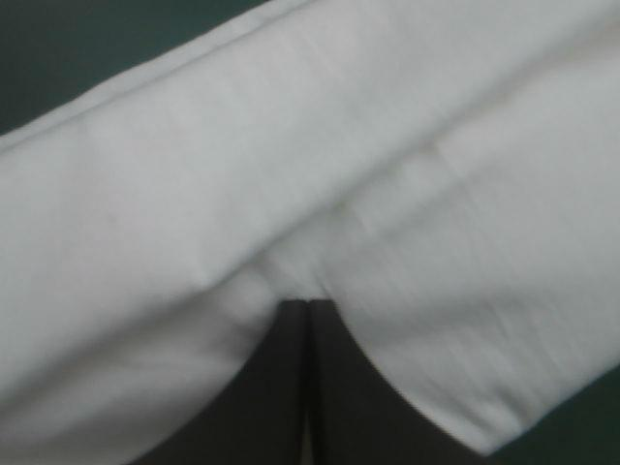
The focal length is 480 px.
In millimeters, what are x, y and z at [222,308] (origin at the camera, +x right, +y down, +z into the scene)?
(-20, 24, 117)

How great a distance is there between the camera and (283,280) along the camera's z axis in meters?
0.120

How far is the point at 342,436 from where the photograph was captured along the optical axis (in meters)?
0.064

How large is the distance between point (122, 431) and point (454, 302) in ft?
0.287

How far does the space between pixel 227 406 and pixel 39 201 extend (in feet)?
0.226

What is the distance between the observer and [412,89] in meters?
0.124

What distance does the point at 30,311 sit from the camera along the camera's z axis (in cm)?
10.5

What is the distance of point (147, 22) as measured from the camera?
126 mm

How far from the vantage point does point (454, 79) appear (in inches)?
4.95

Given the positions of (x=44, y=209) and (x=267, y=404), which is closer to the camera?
(x=267, y=404)

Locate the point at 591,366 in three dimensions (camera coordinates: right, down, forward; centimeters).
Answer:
(7.8, 4.3, 13.3)

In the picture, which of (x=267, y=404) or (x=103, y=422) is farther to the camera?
(x=103, y=422)

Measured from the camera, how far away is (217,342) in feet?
0.383

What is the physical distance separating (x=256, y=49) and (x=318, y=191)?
1.54 inches

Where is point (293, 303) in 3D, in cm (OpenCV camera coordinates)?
(-0.3, 2.2, 11.2)

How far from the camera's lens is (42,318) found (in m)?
0.105

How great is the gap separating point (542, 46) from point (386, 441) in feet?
0.377

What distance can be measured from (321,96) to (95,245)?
0.208ft

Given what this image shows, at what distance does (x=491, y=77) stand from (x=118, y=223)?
0.101 metres

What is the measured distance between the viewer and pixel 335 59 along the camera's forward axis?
0.121m
